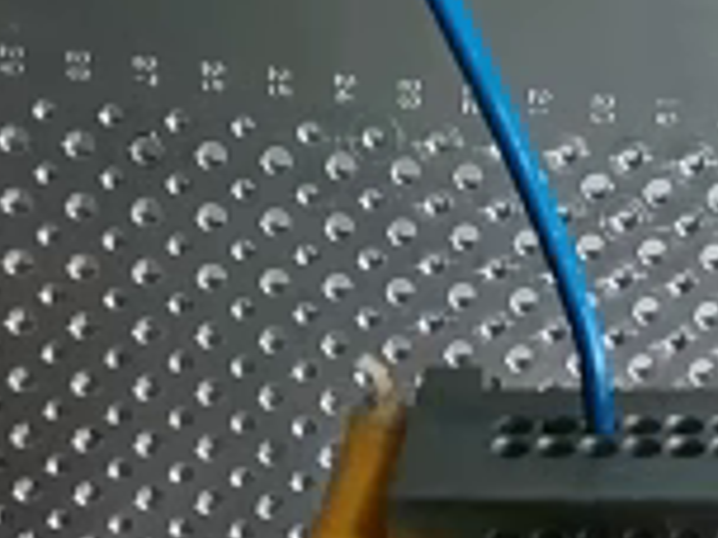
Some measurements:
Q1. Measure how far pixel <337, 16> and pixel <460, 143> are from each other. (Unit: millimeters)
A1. 53 mm.

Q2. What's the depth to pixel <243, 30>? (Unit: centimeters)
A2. 44.3 cm.

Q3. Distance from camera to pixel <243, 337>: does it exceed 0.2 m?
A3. Yes.

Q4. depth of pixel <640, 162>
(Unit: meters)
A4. 0.436 m.

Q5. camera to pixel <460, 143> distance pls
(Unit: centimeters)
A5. 44.3 cm.

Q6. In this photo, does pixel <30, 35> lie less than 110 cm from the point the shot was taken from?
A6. Yes.

